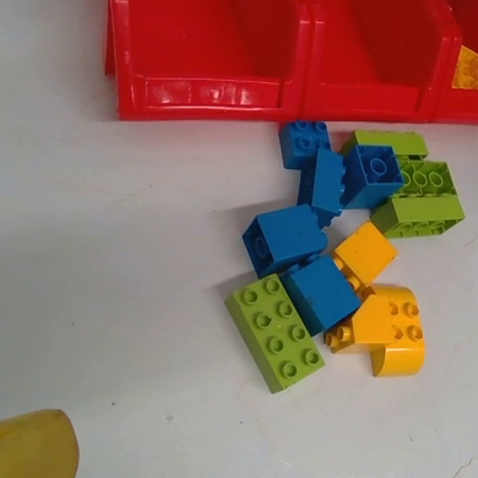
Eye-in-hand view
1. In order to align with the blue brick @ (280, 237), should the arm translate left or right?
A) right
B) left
B)
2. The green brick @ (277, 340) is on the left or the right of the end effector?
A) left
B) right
A)
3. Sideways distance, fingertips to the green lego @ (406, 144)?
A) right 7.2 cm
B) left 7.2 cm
A)
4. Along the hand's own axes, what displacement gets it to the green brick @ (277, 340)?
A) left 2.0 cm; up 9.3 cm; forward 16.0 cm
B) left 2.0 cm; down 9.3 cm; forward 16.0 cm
B)
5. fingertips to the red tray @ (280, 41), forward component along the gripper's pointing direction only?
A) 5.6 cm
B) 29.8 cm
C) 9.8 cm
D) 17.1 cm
B)
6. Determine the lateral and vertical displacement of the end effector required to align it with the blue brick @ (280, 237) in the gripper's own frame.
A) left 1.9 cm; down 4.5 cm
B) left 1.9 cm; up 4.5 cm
A)
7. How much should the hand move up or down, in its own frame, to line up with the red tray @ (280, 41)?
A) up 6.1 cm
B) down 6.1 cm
A)
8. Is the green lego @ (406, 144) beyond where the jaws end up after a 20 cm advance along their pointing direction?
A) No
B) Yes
B)
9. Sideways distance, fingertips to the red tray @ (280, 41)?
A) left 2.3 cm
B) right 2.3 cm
A)
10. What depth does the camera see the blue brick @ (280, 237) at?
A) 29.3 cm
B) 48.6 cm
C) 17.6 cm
A)
